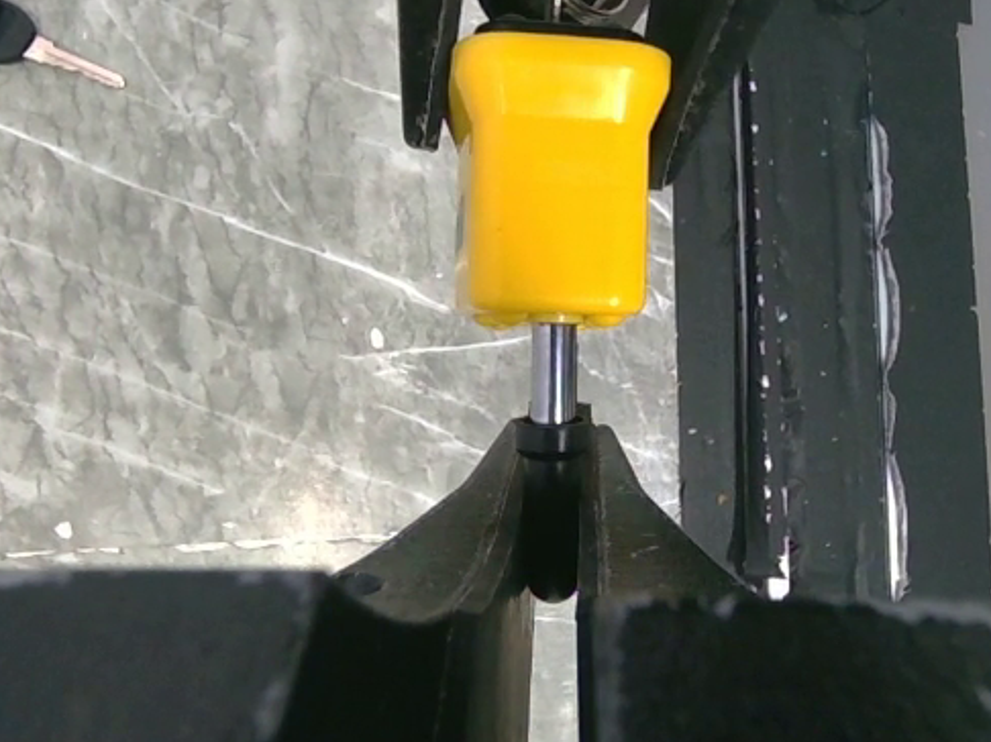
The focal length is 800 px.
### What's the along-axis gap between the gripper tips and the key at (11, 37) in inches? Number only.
8.2

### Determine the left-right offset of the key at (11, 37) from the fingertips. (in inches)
9.0 to the left

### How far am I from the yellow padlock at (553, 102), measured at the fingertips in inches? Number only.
2.8

